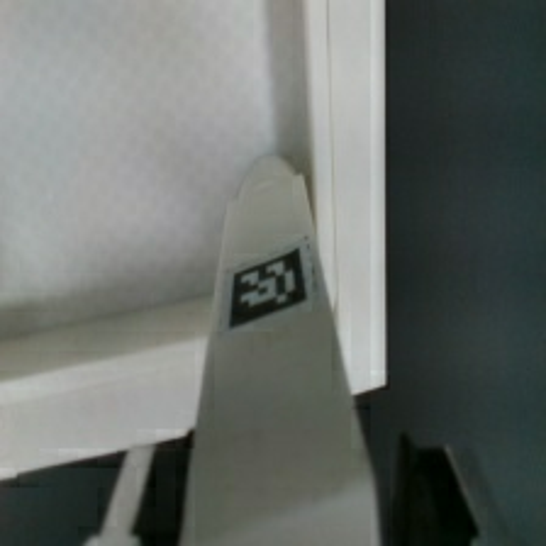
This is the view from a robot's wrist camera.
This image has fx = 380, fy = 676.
### What's the spatial distance between the spot at pixel (186,347) and the held leg at (274,403)? Report lengths in mm. Reply in plain English.
It comes to 105mm.

### I'd like the distance from the camera to the held leg at (274,403). Report lengths in mm. Reply in plain English.
76mm from the camera.

### In terms of distance from the camera, does the spot at pixel (437,342) exceed the spot at pixel (186,347)?
Yes

### The spot at pixel (210,157) is how far from the camera? Report lengths in mm. Reply in plain English.
Estimated at 179mm.

### Compute the depth of the spot at pixel (171,137) in camera coordinates. Report lengths in mm. Reply in plain English.
177mm from the camera.

### Answer this for the image: the spot at pixel (442,259) closer to the camera than the spot at pixel (286,257)?
No

### How far from the camera would you say the spot at pixel (130,196) is? Report lengths in mm. Reply in plain English.
It's roughly 182mm from the lens.

### Work out how far the spot at pixel (210,157) is from the spot at pixel (286,257). Report lengths in mm. Reply in plain English.
About 77mm, straight-line.

